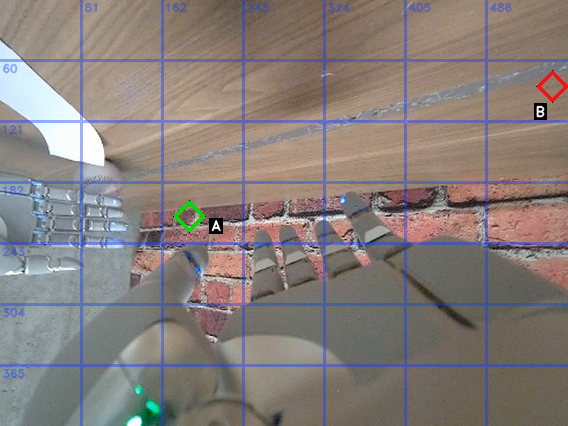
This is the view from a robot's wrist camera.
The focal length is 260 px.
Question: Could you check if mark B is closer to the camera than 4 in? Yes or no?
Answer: No

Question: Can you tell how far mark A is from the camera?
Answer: Somewhere near 31 in.

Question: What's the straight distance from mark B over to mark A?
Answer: My estimate is 29 in.

